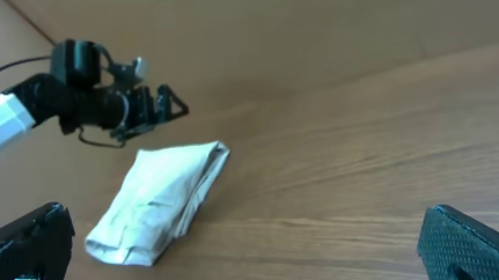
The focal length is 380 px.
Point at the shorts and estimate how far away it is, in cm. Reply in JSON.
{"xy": [162, 198], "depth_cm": 83.2}
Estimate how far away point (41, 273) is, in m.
0.08
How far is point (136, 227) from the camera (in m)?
0.81
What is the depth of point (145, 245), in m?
0.75
